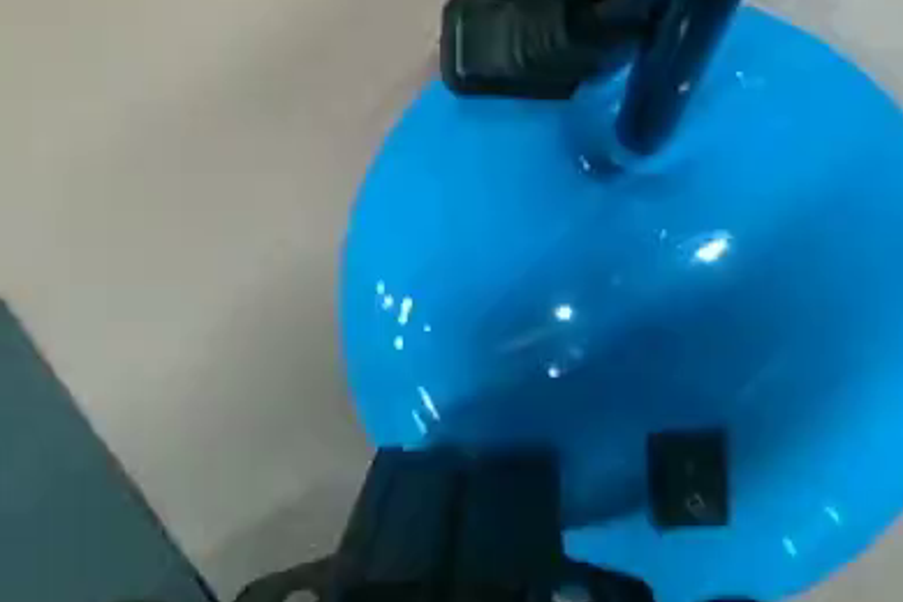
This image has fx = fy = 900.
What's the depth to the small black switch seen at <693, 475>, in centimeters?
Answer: 17 cm
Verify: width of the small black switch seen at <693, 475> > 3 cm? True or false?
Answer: false
